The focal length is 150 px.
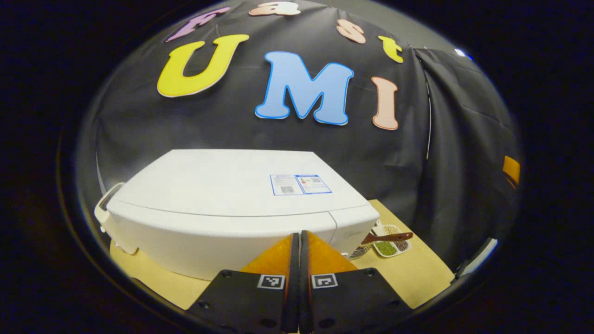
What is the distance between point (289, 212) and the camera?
167 mm

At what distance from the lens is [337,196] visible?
20.9cm

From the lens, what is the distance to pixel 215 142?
42.8 centimetres

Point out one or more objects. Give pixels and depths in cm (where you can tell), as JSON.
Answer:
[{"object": "table", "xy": [417, 278]}, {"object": "microwave oven", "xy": [232, 204], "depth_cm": 16.2}, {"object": "handle", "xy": [105, 208]}]

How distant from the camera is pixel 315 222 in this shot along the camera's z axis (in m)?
0.157

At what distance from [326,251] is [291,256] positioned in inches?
1.14

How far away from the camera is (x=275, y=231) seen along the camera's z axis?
13.7 cm

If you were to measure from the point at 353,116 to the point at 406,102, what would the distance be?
1.315 feet

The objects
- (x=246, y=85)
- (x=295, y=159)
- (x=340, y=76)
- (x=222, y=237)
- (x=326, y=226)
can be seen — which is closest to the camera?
(x=222, y=237)

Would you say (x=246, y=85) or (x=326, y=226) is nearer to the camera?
(x=326, y=226)

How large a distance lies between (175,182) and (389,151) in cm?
77.8

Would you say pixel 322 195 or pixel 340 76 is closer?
pixel 322 195

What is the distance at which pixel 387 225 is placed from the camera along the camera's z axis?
468 millimetres

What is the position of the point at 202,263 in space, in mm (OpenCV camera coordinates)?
(-138, 153, 139)

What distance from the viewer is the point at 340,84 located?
471 millimetres

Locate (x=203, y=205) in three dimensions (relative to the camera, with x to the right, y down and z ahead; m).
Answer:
(-0.113, 0.049, 0.148)

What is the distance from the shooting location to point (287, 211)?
0.168 meters

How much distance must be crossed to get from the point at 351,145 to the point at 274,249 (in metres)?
0.554
